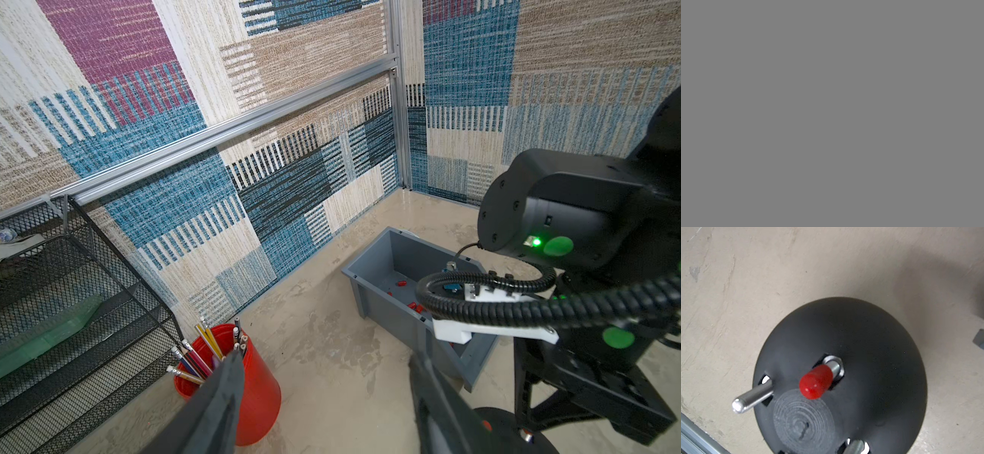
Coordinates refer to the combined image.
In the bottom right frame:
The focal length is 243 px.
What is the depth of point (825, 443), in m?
0.120
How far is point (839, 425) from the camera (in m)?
0.118
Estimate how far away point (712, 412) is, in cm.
31.4
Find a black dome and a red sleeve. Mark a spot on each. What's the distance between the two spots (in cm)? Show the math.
Black dome: pixel (880, 355), depth ≈ 12.7 cm
Red sleeve: pixel (815, 380), depth ≈ 9.9 cm
Difference in the image plane ≈ 3.3 cm
Depth difference = 12.7 - 9.9 = 2.8 cm
Distance = √(difference in the image plane² + depth difference²) = √(3.3² + 2.8²) = 4.3 cm
